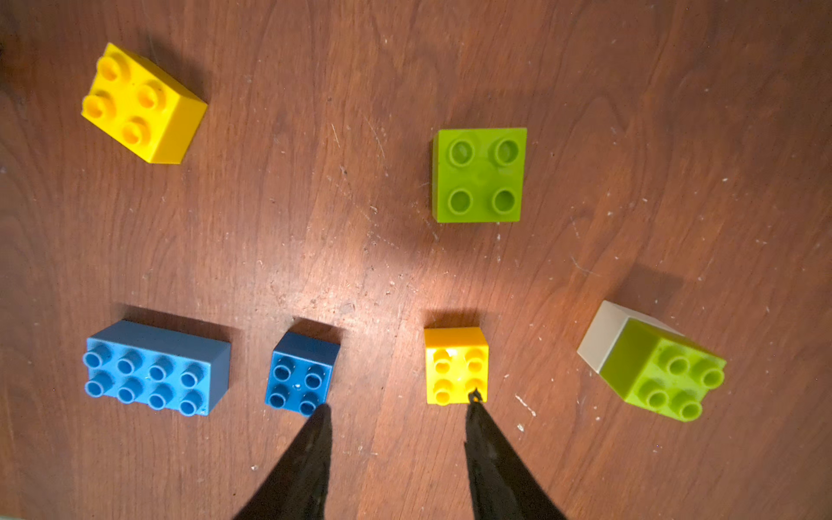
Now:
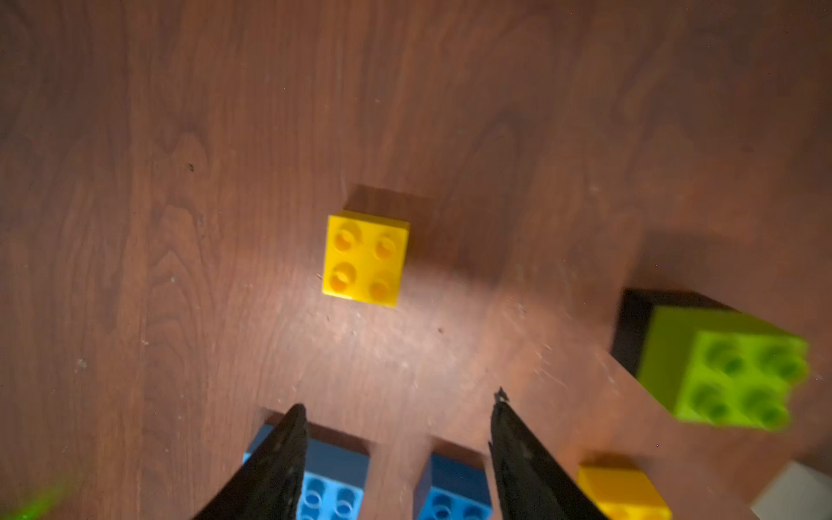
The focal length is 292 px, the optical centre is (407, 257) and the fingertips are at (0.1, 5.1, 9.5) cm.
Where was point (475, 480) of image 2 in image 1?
[324, 352]
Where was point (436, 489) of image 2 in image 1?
[279, 353]
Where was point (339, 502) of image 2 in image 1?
[183, 374]
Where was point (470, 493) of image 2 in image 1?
[314, 358]
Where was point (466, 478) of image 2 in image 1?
[315, 351]
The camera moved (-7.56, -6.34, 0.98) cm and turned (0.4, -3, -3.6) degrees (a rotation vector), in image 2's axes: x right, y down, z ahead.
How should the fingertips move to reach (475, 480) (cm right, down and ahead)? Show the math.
Match in image 1: (324, 352)
Lens distortion: small
With the camera's turn undone = (324, 352) rotated by (-0.4, 3, 3.6) degrees = (334, 348)
Disparity in x = 334 - 475 = -141 px
Pixels from centre = 334 - 407 = -73 px
Depth = (focal length × move right - pixels from centre × move ahead) / disparity = (292 × (-7.56) - (-73) × 0.98) / (-141) = (-2207.52 - (-71.54)) / (-141) = -2135.98 / (-141) = 15.1 cm
Right of the camera ≈ 3.5 cm
Down from the camera ≈ 10.7 cm
Offset = (right, down, depth) - fingertips = (3.5, 10.7, 15.1) - (0.1, 5.1, 9.5) = (3.4, 5.6, 5.6) cm
If I closed now, would that point be between the fingertips? no
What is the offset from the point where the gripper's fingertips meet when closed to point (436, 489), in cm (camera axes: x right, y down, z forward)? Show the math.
Match in image 1: (279, 353)
Lens distortion: small
With the camera's turn undone = (279, 353) rotated by (-0.4, 3, 3.6) degrees = (291, 346)
Disparity in x = 291 - 436 = -145 px
Pixels from centre = 291 - 407 = -116 px
Depth = (focal length × move right - pixels from centre × move ahead) / disparity = (292 × (-7.56) - (-116) × 0.98) / (-145) = (-2207.52 - (-113.68)) / (-145) = -2093.84 / (-145) = 14.4 cm
Right of the camera ≈ 1.4 cm
Down from the camera ≈ 10.7 cm
Offset = (right, down, depth) - fingertips = (1.4, 10.7, 14.4) - (0.1, 5.1, 9.5) = (1.3, 5.6, 4.9) cm
If I closed now, would that point be between the fingertips? no
